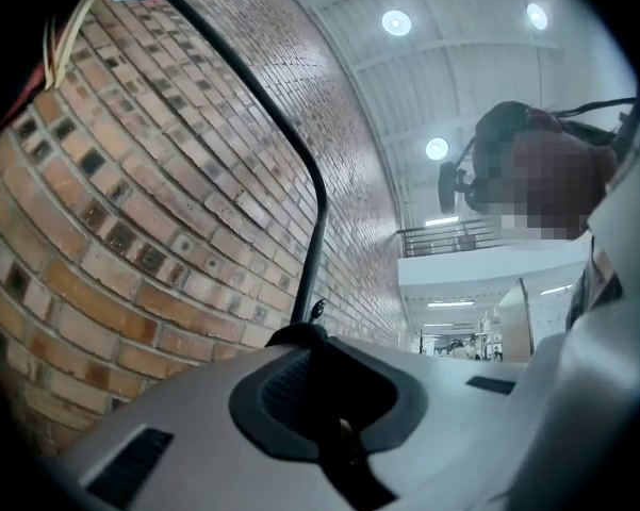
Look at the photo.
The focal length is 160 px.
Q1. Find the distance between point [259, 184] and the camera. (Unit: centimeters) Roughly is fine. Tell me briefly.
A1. The camera is separated from point [259, 184] by 47 cm.

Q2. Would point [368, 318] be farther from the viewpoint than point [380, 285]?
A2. nope

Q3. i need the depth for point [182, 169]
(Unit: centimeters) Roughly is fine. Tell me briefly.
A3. Measured from the camera, point [182, 169] is 28 cm away.

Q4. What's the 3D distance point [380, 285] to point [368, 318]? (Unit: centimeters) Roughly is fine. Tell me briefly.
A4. As the crow flies, point [380, 285] to point [368, 318] is 58 cm.

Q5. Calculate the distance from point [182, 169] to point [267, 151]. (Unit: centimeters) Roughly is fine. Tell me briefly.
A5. Point [267, 151] lies at a distance from point [182, 169] of about 32 cm.

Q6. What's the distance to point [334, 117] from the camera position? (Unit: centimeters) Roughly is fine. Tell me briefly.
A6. In camera coordinates, point [334, 117] has a depth of 115 cm.

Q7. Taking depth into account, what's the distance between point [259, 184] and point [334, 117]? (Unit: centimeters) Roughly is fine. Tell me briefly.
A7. Point [259, 184] and point [334, 117] are 124 cm apart.

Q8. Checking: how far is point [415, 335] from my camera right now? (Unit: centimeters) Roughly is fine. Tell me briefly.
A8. Point [415, 335] has a depth from the camera of 523 cm.

